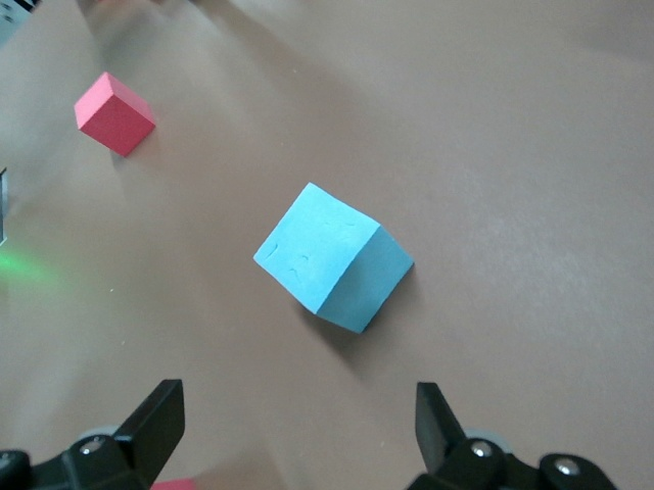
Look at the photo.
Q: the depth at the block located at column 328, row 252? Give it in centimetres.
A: 21.8
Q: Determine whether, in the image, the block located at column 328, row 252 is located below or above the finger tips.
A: above
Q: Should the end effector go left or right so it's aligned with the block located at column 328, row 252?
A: right
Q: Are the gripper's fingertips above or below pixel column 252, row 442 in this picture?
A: above
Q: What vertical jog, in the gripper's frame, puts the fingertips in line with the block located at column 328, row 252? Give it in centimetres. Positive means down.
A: -5.0
